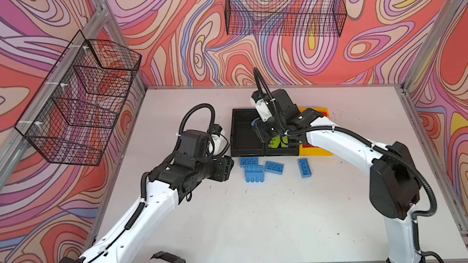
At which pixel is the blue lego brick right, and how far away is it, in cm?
(305, 171), 95.6 cm
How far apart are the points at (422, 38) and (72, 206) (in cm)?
135.9
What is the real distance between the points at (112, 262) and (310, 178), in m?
0.666
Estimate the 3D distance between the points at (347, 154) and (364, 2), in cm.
66.7
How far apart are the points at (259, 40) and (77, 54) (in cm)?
62.7
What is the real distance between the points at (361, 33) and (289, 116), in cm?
59.0
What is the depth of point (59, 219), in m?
0.754
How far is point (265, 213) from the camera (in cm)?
88.2
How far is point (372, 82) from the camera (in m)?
1.287
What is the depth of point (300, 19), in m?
1.054
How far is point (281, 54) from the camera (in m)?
1.168
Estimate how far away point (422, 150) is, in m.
1.043
